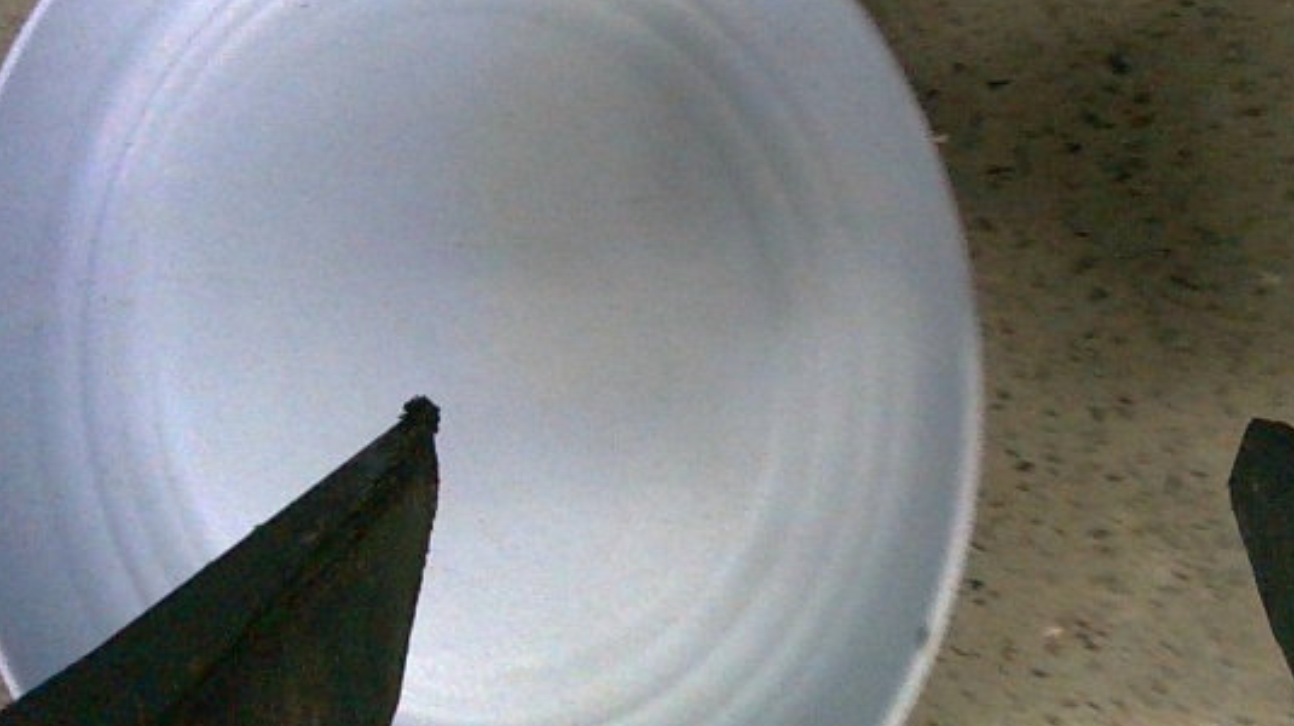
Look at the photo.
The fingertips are 73 millimetres off the work surface.
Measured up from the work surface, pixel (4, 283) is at 16 millimetres.
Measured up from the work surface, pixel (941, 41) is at 0 millimetres.
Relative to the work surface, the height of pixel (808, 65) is 16 millimetres.
